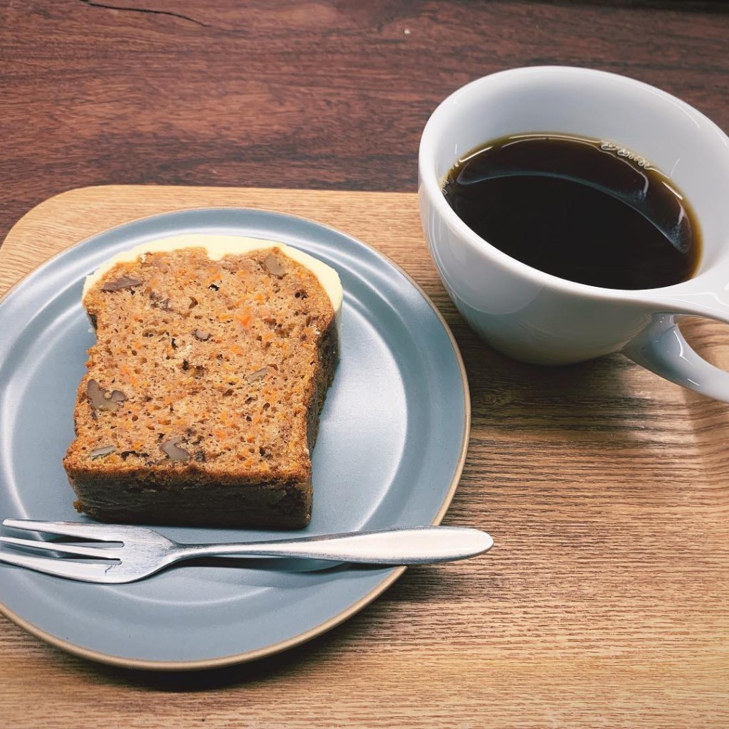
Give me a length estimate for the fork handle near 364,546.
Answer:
8.3 cm
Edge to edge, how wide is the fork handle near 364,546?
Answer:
0.8 cm
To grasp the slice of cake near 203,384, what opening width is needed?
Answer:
6.9 cm
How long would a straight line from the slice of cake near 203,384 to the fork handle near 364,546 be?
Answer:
6.9 cm
